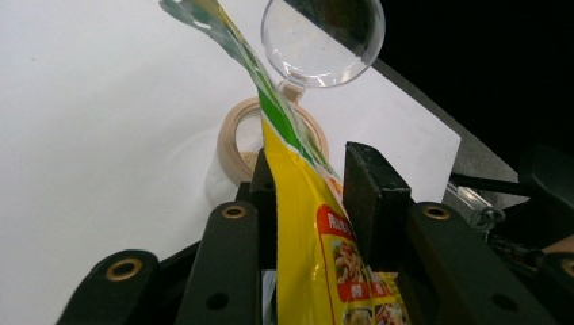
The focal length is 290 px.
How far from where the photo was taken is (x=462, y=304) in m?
0.050

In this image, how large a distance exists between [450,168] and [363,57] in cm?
27.5

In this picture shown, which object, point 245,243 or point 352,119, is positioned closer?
point 245,243

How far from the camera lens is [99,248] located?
0.738 feet

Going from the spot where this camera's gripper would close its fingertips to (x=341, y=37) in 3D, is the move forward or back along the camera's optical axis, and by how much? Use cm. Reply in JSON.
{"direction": "forward", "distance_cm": 8.8}

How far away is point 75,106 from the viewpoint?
264 mm

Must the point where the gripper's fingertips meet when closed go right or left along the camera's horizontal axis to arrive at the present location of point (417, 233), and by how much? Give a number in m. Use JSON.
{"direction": "right", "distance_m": 0.021}

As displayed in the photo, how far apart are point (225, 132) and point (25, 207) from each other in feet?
0.546

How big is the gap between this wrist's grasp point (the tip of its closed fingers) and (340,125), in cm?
26.4

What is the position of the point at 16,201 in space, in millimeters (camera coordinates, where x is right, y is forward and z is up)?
(-203, 219, -29)

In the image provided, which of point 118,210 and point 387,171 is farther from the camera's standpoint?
point 118,210

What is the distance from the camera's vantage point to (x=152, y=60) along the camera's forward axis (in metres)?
0.312

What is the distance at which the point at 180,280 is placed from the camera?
68mm

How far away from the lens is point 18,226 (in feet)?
0.699

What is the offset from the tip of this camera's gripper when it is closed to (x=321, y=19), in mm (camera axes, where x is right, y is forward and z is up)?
(13, 82, 97)

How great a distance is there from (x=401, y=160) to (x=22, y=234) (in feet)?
1.246

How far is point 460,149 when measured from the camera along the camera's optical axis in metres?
1.490

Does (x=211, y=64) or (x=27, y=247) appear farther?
(x=211, y=64)

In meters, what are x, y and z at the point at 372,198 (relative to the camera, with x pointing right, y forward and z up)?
(0.023, 0.078, -0.010)

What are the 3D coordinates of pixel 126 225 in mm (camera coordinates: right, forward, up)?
(-131, 238, -51)

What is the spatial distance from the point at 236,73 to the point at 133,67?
108 mm

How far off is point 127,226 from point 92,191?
0.136 ft

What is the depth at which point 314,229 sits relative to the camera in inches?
3.02

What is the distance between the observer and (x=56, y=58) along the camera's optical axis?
27.6cm

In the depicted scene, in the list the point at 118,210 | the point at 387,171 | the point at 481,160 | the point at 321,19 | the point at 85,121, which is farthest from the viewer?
the point at 481,160

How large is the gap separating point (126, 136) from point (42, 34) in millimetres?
133

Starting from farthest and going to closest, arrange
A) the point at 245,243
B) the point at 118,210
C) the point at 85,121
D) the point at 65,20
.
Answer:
the point at 65,20 → the point at 85,121 → the point at 118,210 → the point at 245,243
